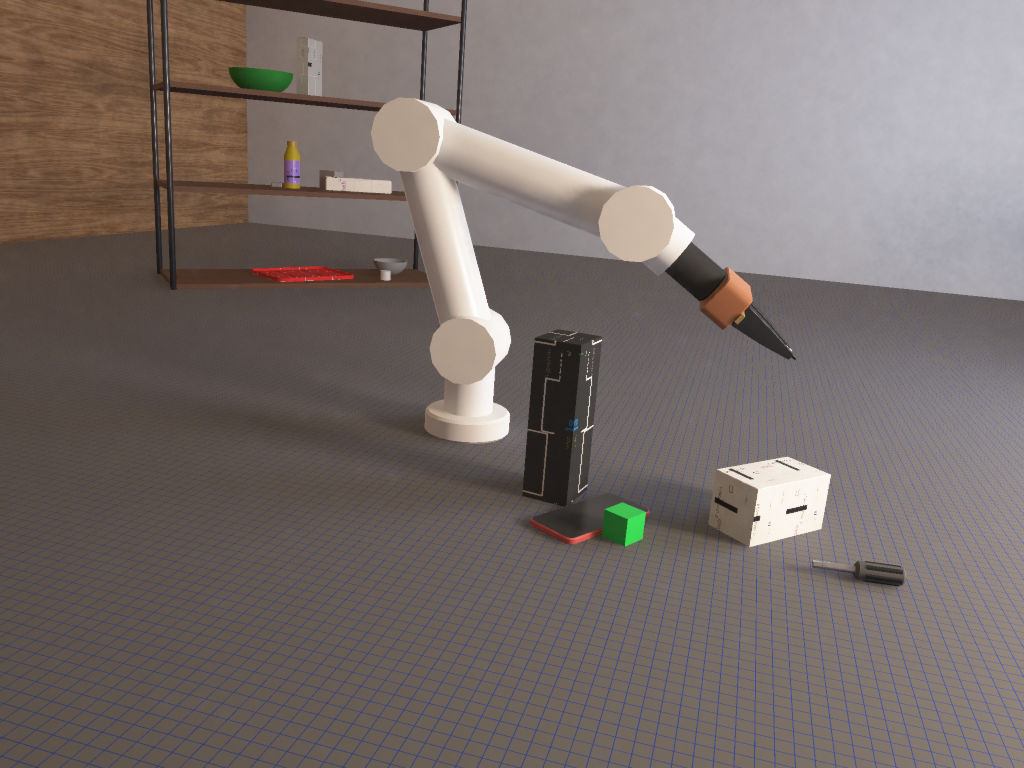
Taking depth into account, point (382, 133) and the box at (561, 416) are 48 centimeters apart.
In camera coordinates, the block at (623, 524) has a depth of 95 centimeters.
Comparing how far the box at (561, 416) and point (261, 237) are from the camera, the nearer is the box at (561, 416).
